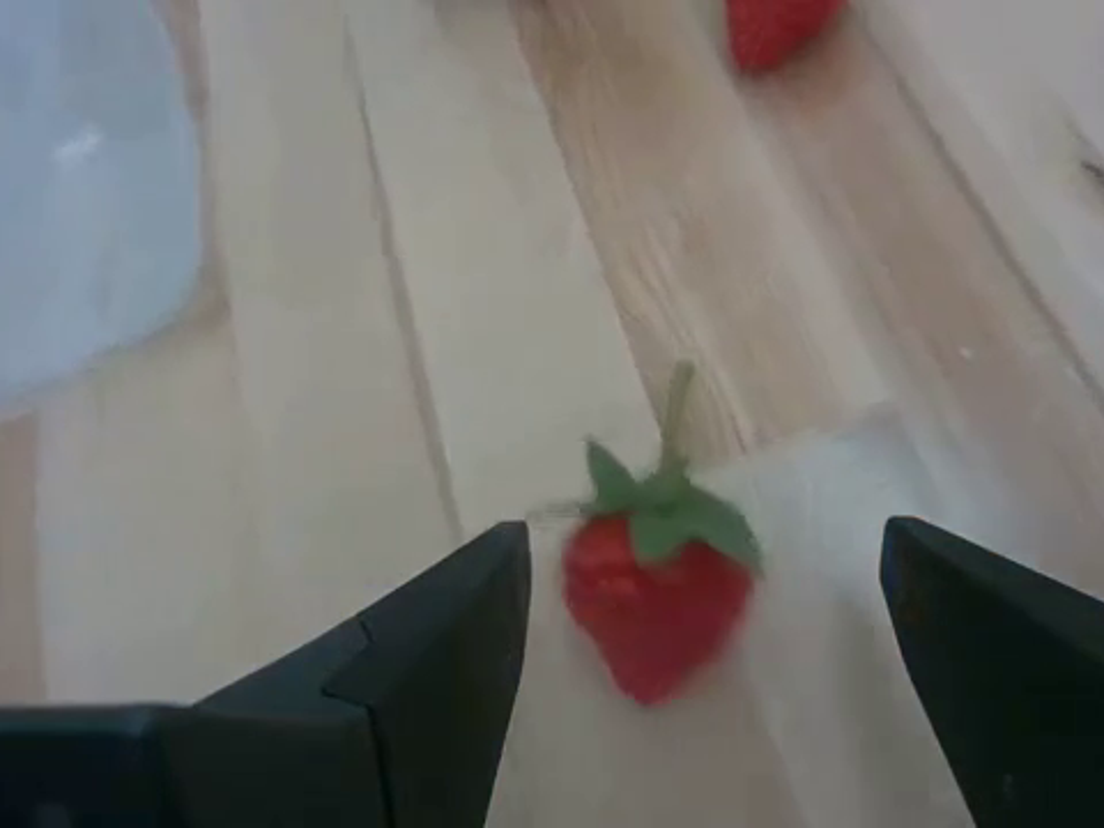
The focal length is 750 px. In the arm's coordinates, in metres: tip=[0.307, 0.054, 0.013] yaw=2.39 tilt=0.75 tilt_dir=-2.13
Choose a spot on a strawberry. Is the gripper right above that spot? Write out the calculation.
Strawberry: at (658, 585)
Where the gripper would land: (711, 544)
Offset right in the picture: about -0.008 m
Offset up in the picture: about -0.006 m
Picture right, in the arm's axes = (cos(yaw), sin(yaw)) = (cos(2.39), sin(2.39)) = (-0.731, 0.683)
Picture up, in the arm's axes = (-sin(yaw), cos(yaw)) = (-0.683, -0.731)
Move = offset right * picture right + offset up * picture up = -0.008 * (-0.731, 0.683) + (-0.006) * (-0.683, -0.731) = (0.010, -0.001) m
Goal = tip + move = (0.307, 0.054) + (0.010, -0.001) = (0.317, 0.053) m
Length of the move = sqrt(0.010^2 + (-0.001)^2) = 0.010 m
Lined up (within 0.02 m)? 0.010 < 0.02, so yes
